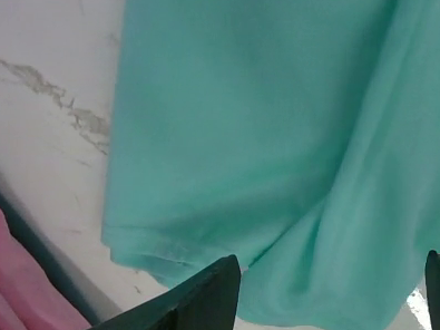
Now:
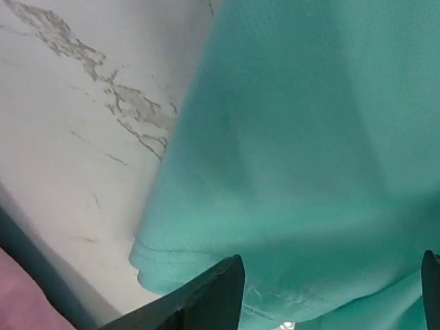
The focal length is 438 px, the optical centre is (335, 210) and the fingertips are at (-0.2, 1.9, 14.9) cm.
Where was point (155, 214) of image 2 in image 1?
[111, 199]
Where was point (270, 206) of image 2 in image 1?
[190, 183]
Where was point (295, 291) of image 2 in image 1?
[213, 245]
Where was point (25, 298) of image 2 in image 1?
[29, 273]
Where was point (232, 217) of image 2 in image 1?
[165, 196]
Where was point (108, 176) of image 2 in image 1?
[80, 176]
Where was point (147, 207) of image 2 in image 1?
[106, 195]
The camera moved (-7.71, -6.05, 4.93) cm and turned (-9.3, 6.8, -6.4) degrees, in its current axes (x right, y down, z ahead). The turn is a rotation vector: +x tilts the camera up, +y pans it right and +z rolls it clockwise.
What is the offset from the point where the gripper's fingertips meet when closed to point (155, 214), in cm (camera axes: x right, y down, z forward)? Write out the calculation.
In image 1: (111, 199)
Lens distortion: small
Corrected for the turn = (111, 199) rotated by (9.3, -6.8, 6.4) degrees = (42, 93)
Shift in y = 93 - 214 = -121 px
Pixels from centre = 93 - 210 = -117 px
Depth = (focal length * move down - pixels from centre * move ahead) / shift = (438 * (-6.05) - (-117) * 4.93) / (-121) = (-2649.9 - (-576.81)) / (-121) = -2073.09 / (-121) = 17.1 cm
Right of the camera = (x - centre x) * depth / focal length = (155 - 335) * 17.1 / 438 = -7.0 cm
Down from the camera = (y - centre y) * depth / focal length = (214 - 210) * 17.1 / 438 = 0.2 cm
From the fingertips = (right, down, depth) - fingertips = (-7.0, 0.2, 17.1) - (-0.2, 1.9, 14.9) = (-6.8, -1.7, 2.2) cm
If I closed now, would that point be between the fingertips? no
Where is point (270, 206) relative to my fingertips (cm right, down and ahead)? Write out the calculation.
In image 1: (190, 183)
Lens distortion: small
Corrected for the turn = (190, 183) rotated by (9.3, -6.8, 6.4) degrees = (133, 87)
Shift in x = 133 - 270 = -137 px
Pixels from centre = 133 - 335 = -202 px
Depth = (focal length * move right - pixels from centre * move ahead) / shift = (438 * (-7.71) - (-202) * 4.93) / (-137) = (-3376.98 - (-995.86)) / (-137) = -2381.12 / (-137) = 17.4 cm
Right of the camera = (x - centre x) * depth / focal length = (270 - 335) * 17.4 / 438 = -2.6 cm
Down from the camera = (y - centre y) * depth / focal length = (206 - 210) * 17.4 / 438 = -0.2 cm
From the fingertips = (right, down, depth) - fingertips = (-2.6, -0.2, 17.4) - (-0.2, 1.9, 14.9) = (-2.4, -2.1, 2.5) cm
If I closed now, would that point be between the fingertips? no
